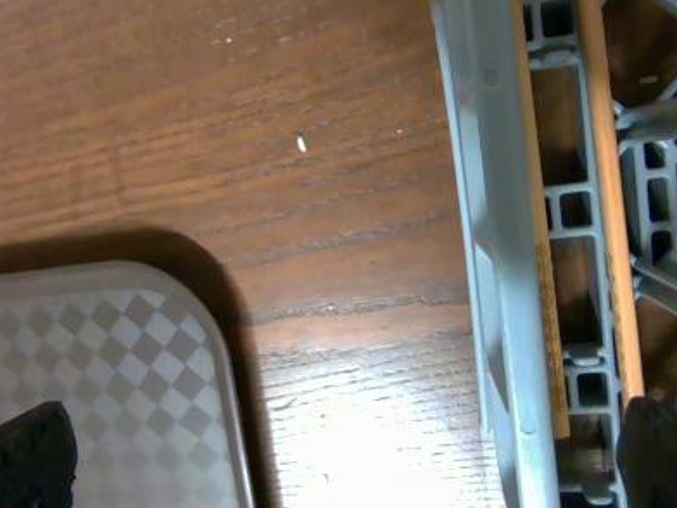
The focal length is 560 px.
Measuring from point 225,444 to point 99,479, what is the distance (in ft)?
0.231

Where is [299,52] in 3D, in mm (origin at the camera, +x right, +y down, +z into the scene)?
(-16, -82, 225)

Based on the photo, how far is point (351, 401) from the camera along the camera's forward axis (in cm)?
24.5

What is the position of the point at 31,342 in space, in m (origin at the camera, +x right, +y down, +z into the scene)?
(-0.147, 0.043, 0.267)

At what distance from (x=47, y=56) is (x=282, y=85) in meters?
0.110

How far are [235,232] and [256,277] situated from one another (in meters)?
0.021

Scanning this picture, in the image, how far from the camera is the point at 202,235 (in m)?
0.246

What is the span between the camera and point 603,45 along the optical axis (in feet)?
0.582

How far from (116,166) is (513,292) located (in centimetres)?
19.1

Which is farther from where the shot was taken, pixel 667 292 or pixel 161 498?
pixel 161 498

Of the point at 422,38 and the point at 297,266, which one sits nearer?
the point at 422,38

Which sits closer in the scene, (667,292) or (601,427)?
(667,292)

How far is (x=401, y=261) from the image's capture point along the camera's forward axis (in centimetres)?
23.1

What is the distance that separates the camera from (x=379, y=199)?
0.751ft

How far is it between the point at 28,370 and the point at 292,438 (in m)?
0.133

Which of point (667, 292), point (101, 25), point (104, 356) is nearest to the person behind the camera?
point (667, 292)

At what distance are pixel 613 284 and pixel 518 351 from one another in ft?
0.285

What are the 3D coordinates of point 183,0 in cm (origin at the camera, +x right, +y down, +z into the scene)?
(-6.5, -10.6, 23.1)

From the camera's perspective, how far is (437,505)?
0.245 meters

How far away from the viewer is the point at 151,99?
0.788 ft

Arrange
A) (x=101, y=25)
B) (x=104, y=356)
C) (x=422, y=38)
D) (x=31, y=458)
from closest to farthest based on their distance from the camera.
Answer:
(x=31, y=458), (x=422, y=38), (x=101, y=25), (x=104, y=356)

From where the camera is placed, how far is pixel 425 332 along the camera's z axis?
0.769 ft

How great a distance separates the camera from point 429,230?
227 millimetres
